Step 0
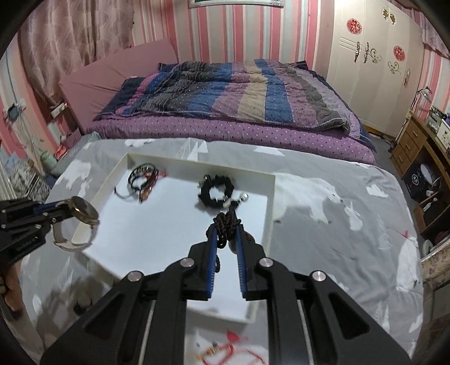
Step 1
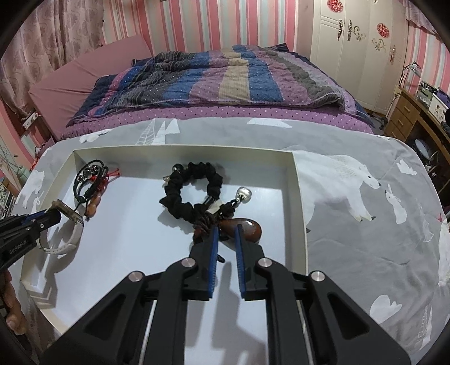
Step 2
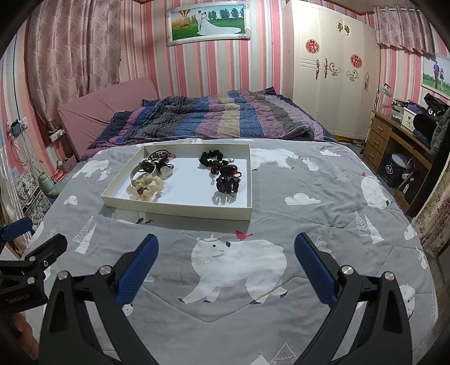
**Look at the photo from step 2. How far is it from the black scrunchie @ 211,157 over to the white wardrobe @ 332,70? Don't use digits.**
ninety-nine inches

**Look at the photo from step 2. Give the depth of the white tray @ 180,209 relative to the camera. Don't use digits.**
twelve inches

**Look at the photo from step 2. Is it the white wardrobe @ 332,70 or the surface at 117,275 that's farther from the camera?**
the white wardrobe @ 332,70

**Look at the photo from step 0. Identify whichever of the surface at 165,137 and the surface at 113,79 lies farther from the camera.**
the surface at 113,79

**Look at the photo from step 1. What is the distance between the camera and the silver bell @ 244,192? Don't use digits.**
seven inches

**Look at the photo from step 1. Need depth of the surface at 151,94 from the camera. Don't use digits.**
thirty-five inches

